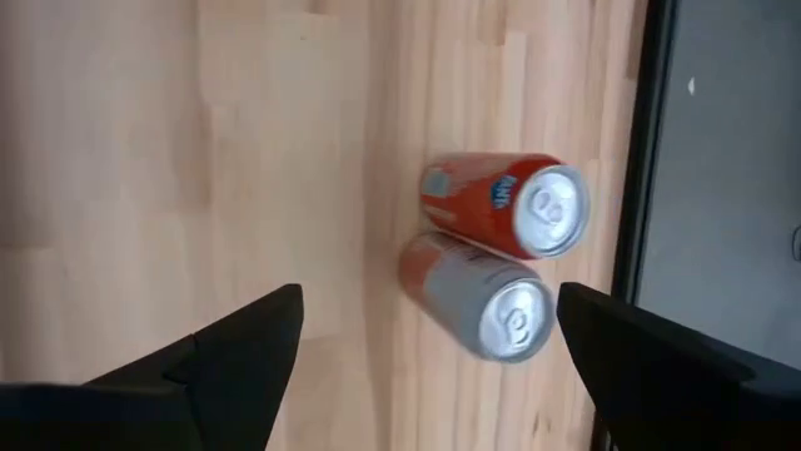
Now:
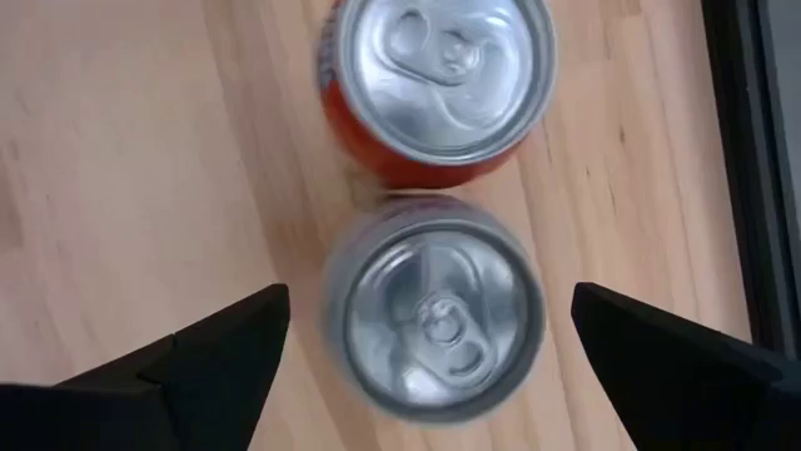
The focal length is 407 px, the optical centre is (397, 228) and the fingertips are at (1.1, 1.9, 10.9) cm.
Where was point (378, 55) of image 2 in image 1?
[532, 212]
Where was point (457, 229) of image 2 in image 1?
[530, 282]
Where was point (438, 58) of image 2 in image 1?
[551, 215]
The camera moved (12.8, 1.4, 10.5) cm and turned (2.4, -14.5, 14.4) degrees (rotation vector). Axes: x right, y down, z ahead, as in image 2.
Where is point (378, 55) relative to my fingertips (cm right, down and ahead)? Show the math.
Same point in image 1: (532, 212)
Lens distortion: small
With the camera's turn undone = (532, 212) rotated by (-2.4, 14.5, -14.4) degrees = (650, 177)
Shift in x = 650 - 378 = 272 px
Pixels from centre = 650 - 397 = 253 px
Depth = (focal length * move right - pixels from centre * move ahead) / shift = (407 * 12.8 - 253 * 10.5) / 272 = (5209.6 - 2656.5) / 272 = 2553.1 / 272 = 9.4 cm
Right of the camera = (x - centre x) * depth / focal length = (378 - 397) * 9.4 / 407 = -0.4 cm
Down from the camera = (y - centre y) * depth / focal length = (55 - 228) * 9.4 / 407 = -4.0 cm
Offset = (right, down, depth) - fingertips = (-0.4, -4.0, 9.4) - (1.1, 1.9, 10.9) = (-1.5, -5.9, -1.5) cm
If I closed now, would that point be between the fingertips? no
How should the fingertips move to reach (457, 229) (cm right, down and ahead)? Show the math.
Same point in image 1: (530, 282)
Lens distortion: small
With the camera's turn undone = (530, 282) rotated by (-2.4, 14.5, -14.4) degrees = (671, 254)
Shift in x = 671 - 457 = 214 px
Pixels from centre = 671 - 397 = 274 px
Depth = (focal length * move right - pixels from centre * move ahead) / shift = (407 * 12.8 - 274 * 10.5) / 214 = (5209.6 - 2877) / 214 = 2332.6 / 214 = 10.9 cm
Right of the camera = (x - centre x) * depth / focal length = (457 - 397) * 10.9 / 407 = 1.6 cm
Down from the camera = (y - centre y) * depth / focal length = (229 - 228) * 10.9 / 407 = 0.0 cm
Offset = (right, down, depth) - fingertips = (1.6, 0.0, 10.9) - (1.1, 1.9, 10.9) = (0.5, -1.9, 0.0) cm
If I closed now, would that point be between the fingertips? maybe
